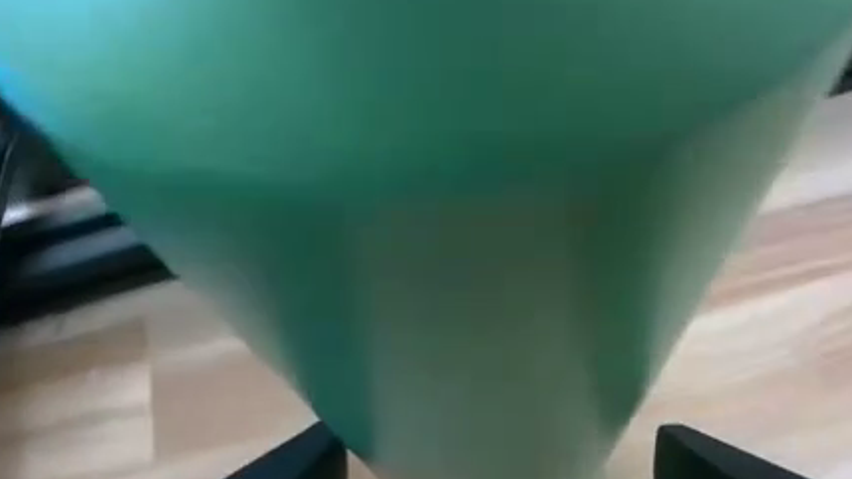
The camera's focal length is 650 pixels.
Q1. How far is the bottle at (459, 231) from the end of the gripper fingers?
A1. 0.077 m.

